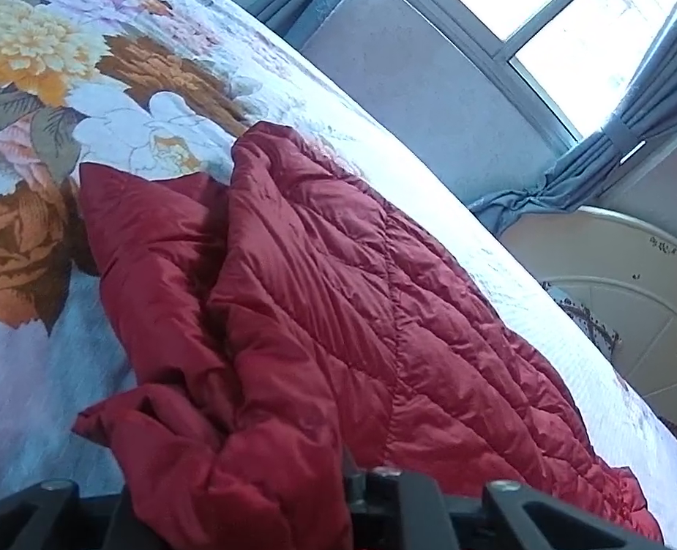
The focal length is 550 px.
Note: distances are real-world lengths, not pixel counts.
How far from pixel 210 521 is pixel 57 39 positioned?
298 mm

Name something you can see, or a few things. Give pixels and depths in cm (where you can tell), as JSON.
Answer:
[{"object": "round cream panel", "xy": [662, 321], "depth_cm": 179.7}, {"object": "red quilted jacket", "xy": [334, 299]}]

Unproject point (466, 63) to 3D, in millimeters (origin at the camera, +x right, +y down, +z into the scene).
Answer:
(393, -638, 1537)

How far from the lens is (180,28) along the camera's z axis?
43.6 centimetres

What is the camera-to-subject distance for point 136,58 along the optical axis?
330 millimetres

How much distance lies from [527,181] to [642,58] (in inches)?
22.34

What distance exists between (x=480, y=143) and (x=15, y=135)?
1599 mm

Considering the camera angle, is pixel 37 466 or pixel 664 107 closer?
pixel 37 466

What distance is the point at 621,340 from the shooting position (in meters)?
1.848

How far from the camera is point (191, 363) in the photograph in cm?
11.9

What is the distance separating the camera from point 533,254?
1721mm

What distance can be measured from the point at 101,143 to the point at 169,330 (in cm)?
15.9

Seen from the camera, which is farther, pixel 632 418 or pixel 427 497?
pixel 632 418

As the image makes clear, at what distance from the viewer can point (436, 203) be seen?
70.2 cm

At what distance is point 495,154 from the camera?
1658mm

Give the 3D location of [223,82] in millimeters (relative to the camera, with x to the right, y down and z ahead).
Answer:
(-89, -157, 418)

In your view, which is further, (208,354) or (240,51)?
(240,51)

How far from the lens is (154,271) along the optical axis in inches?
5.55
